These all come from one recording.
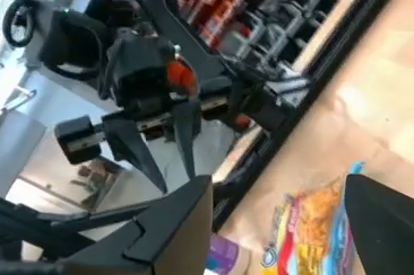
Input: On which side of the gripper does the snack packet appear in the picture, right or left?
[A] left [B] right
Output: [B]
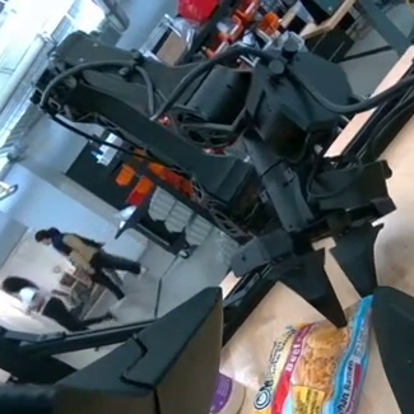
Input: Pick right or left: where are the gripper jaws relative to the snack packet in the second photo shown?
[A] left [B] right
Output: [A]
